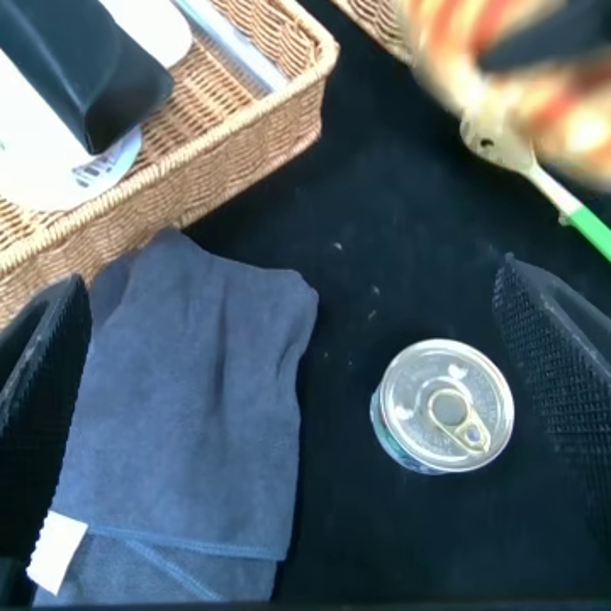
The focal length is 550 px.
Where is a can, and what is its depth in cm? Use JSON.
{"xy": [440, 399], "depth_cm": 27.4}
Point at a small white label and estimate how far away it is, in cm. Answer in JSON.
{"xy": [63, 532], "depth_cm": 27.0}
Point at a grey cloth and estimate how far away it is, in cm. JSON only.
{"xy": [177, 484], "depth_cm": 27.2}
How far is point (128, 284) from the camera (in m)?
0.313
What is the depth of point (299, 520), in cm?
28.2
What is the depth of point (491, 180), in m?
0.370
